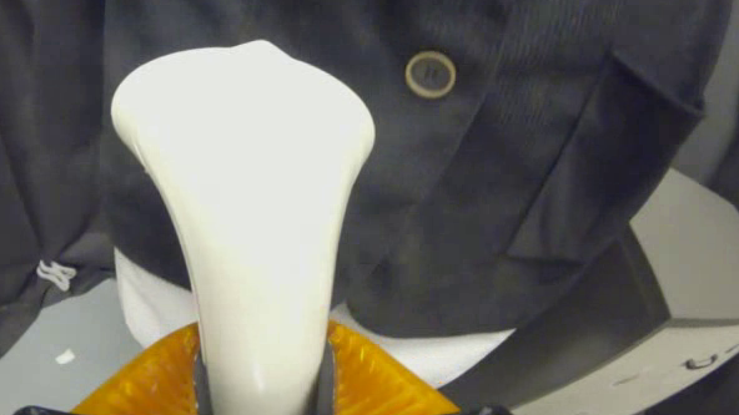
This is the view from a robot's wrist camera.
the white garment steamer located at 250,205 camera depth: 0.12m
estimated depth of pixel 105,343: 1.07m
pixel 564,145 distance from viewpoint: 0.21m
